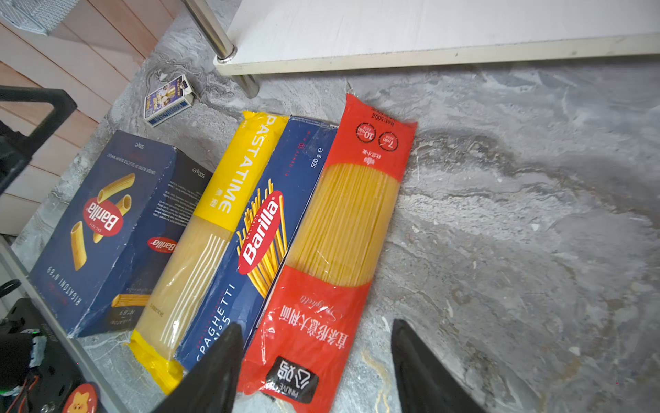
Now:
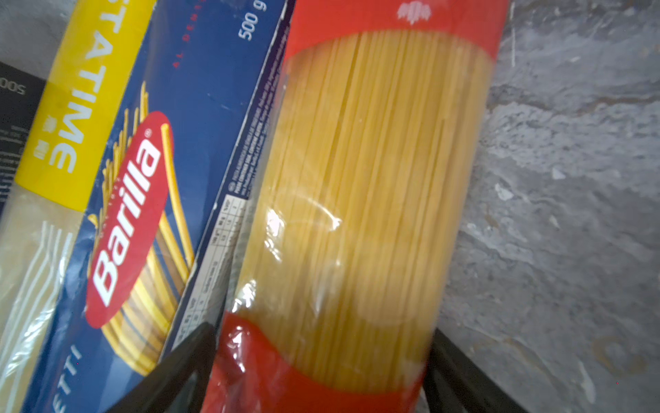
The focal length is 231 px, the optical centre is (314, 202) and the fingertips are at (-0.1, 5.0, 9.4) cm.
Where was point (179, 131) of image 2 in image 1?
[286, 198]
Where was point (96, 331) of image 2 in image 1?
[244, 275]
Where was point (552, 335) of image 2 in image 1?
[435, 289]
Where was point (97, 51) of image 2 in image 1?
[245, 164]
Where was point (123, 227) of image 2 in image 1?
[260, 233]
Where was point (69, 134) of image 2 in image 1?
[229, 196]
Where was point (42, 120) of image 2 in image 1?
[214, 190]
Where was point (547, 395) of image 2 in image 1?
[434, 315]
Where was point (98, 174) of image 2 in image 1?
[242, 214]
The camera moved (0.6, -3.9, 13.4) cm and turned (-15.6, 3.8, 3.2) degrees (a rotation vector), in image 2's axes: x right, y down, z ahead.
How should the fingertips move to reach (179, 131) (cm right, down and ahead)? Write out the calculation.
Match in image 1: (286, 198)
Lens distortion: small
Corrected for the turn = (286, 198) rotated by (15.6, -3.8, -3.2) degrees = (267, 135)
Shift in x = 267 − 179 = 88 px
Pixels from centre = 267 − 314 = -47 px
Depth = (focal length × move right − pixels from centre × move ahead) / shift = (231 × 0.6 − (-47) × 13.4) / 88 = (138.6 − (-629.8)) / 88 = 768.4 / 88 = 8.7 cm
Right of the camera ≈ -5.1 cm
Down from the camera ≈ -2.5 cm
From the fingertips = (right, down, depth) − fingertips = (-5.1, -2.5, 8.7) − (-0.1, 5.0, 9.4) = (-5.0, -7.5, -0.7) cm
Between the fingers? no
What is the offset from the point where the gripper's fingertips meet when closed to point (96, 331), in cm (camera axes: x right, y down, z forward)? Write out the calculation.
Match in image 1: (244, 275)
Lens distortion: small
Corrected for the turn = (244, 275) rotated by (15.6, -3.8, -3.2) degrees = (233, 215)
Shift in x = 233 − 96 = 137 px
Pixels from centre = 233 − 314 = -81 px
Depth = (focal length × move right − pixels from centre × move ahead) / shift = (231 × 0.6 − (-81) × 13.4) / 137 = (138.6 − (-1085.4)) / 137 = 1224 / 137 = 8.9 cm
Right of the camera ≈ -8.4 cm
Down from the camera ≈ 4.7 cm
From the fingertips = (right, down, depth) − fingertips = (-8.4, 4.7, 8.9) − (-0.1, 5.0, 9.4) = (-8.3, -0.3, -0.5) cm
Between the fingers? no
